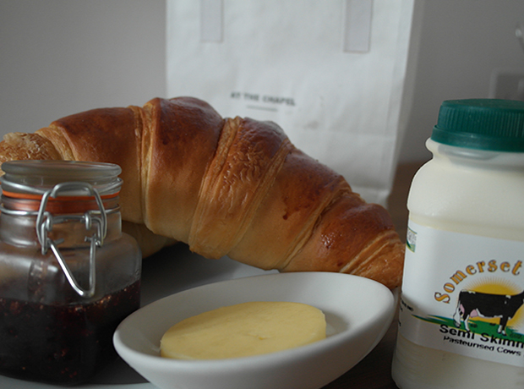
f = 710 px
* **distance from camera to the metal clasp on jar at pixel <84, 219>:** 27cm
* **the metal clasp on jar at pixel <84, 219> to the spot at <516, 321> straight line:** 16cm
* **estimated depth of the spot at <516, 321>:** 25cm
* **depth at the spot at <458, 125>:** 26cm
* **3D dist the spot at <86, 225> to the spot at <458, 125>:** 14cm
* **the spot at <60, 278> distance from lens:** 26cm
